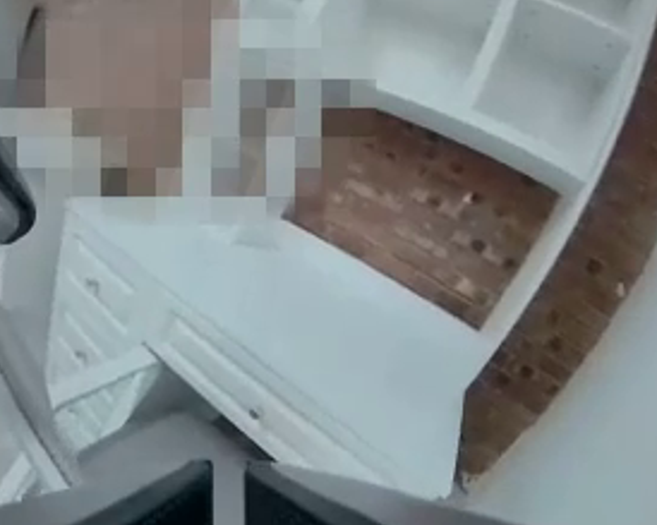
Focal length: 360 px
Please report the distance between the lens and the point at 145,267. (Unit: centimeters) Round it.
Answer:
65 centimeters
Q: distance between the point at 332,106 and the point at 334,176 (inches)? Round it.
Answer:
9 inches
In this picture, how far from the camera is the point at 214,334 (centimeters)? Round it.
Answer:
60 centimeters
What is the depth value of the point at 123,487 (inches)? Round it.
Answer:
3 inches
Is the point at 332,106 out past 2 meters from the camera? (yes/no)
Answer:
No
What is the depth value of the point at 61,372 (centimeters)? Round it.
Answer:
83 centimeters
